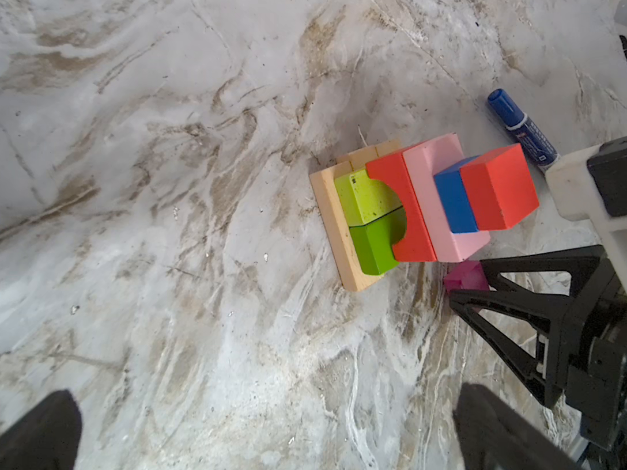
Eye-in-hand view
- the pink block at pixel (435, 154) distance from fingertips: 15.7 centimetres
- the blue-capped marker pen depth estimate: 35.4 centimetres
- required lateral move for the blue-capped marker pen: Right
